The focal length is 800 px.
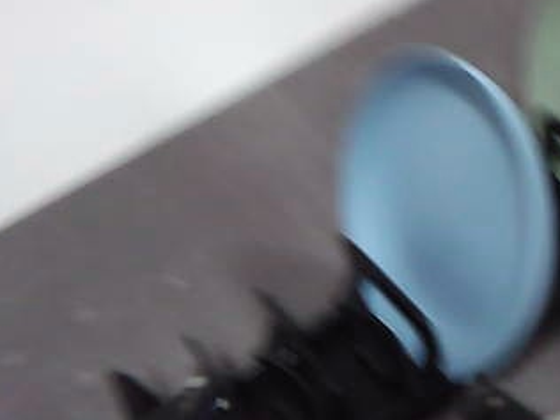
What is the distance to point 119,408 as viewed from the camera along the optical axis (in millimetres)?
602

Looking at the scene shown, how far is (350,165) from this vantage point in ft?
1.804

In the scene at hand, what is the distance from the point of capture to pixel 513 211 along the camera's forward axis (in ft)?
1.427

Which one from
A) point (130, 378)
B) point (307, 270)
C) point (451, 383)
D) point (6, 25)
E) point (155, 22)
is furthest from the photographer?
point (155, 22)

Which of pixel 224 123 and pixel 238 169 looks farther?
pixel 224 123

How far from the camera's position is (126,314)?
0.676 m

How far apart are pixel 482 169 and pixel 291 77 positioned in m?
0.433

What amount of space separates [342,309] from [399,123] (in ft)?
0.442

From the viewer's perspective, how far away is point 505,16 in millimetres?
798

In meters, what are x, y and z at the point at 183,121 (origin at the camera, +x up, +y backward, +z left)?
(0.093, -0.860, 0.101)

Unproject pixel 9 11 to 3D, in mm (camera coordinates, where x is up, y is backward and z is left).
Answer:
(174, -740, 237)

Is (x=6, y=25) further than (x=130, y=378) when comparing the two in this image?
Yes

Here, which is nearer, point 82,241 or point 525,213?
point 525,213

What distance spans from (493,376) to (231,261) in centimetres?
26.2

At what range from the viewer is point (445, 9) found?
85.0 cm

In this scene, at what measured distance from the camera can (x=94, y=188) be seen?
83.6cm

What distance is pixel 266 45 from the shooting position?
85.8 cm

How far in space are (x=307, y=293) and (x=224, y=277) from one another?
8.2 centimetres

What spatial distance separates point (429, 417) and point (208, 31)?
487mm

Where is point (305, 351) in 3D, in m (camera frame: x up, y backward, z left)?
(-0.098, -0.549, -0.018)

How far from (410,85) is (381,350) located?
0.563 ft

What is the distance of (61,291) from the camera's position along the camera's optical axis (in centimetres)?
73.0

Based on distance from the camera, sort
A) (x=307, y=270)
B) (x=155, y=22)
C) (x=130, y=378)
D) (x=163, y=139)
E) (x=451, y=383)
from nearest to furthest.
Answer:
(x=451, y=383)
(x=130, y=378)
(x=307, y=270)
(x=155, y=22)
(x=163, y=139)
